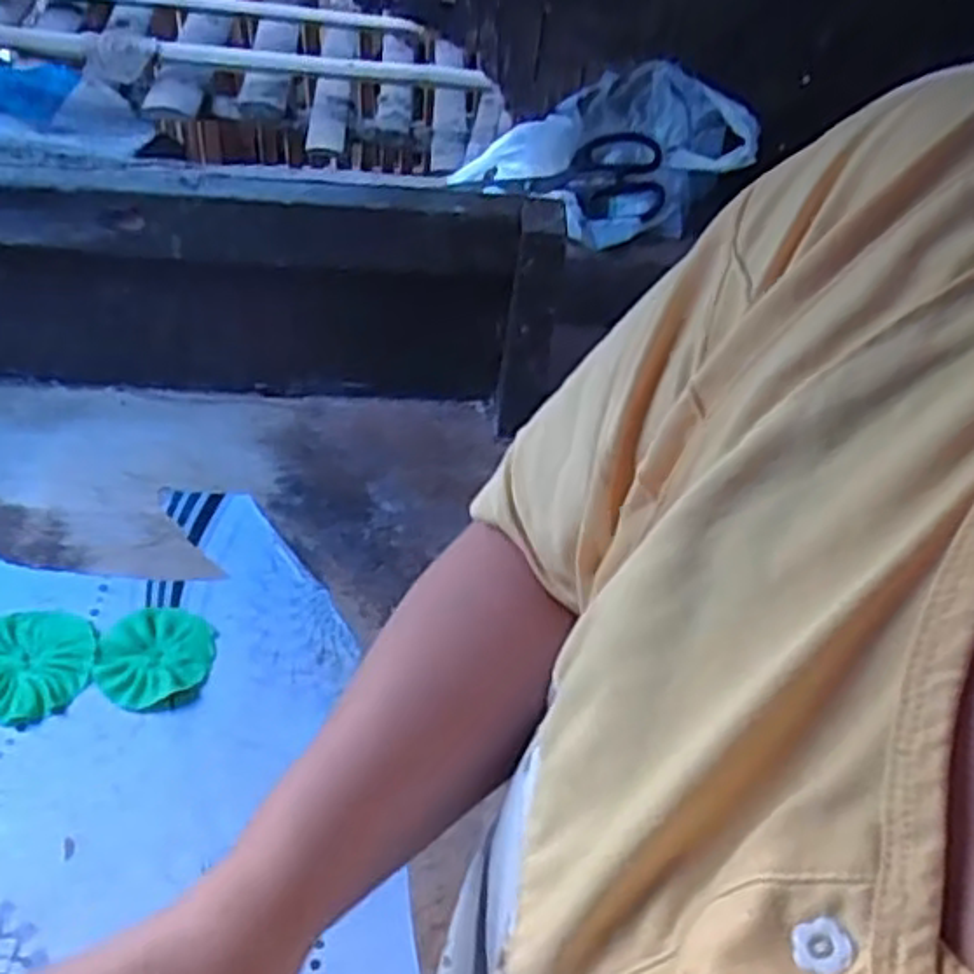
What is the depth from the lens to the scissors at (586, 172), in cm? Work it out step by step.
Opposite edges: (487, 185), (665, 197)
Real span across the view ≈ 14.1 cm
Span in the image = √((665 - 487)² + (197 - 185)²) = 178 px
Focal length ≈ 1000 px
Distance from the camera = focal length · real span / span in the image = 1000 · 14.1 / 178 = 79.2 cm
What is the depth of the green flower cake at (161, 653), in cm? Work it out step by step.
Opposite edges: (95, 657), (215, 657)
Real span across the view ≈ 7.4 cm
Span in the image = 215 - 95 = 120 px
Distance from the camera = focal length · real span / span in the image = 1000 · 7.4 / 120 = 61.7 cm
